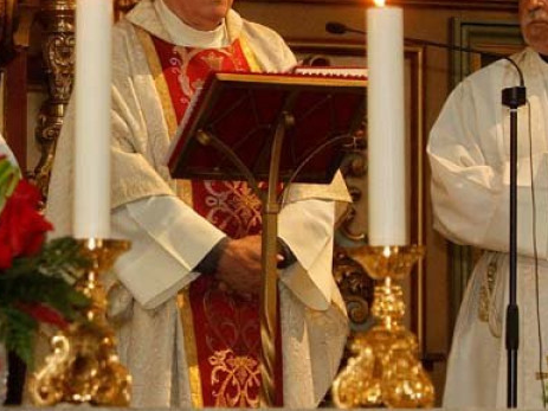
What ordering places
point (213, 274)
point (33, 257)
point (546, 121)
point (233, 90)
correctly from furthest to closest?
point (546, 121), point (213, 274), point (233, 90), point (33, 257)

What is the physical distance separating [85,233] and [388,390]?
622 mm

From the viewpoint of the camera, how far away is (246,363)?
12976 mm

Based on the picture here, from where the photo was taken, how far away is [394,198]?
304 inches

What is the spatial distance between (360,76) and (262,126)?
24cm

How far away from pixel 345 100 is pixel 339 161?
2.38ft

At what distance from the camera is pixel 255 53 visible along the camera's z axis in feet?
44.7

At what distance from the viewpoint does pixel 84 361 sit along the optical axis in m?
7.42

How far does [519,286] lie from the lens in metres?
14.6

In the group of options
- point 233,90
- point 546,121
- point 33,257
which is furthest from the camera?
point 546,121

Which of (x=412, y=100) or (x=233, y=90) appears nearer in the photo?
(x=233, y=90)

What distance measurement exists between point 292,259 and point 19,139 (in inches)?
133

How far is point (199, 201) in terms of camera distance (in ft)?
43.4

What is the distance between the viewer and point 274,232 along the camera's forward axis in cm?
1067

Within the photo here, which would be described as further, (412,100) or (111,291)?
(412,100)

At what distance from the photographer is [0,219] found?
7030mm

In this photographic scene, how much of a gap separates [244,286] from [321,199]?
1.63 feet

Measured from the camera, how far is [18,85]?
16108mm

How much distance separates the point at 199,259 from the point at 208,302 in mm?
516

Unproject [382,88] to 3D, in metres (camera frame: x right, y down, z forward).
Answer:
(0.17, -0.18, 7.72)

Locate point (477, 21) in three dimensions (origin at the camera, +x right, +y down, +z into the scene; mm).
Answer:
(763, -688, 18621)

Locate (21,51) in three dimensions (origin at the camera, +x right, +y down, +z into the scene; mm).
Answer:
(-806, -492, 15865)

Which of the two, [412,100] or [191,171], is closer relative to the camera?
[191,171]
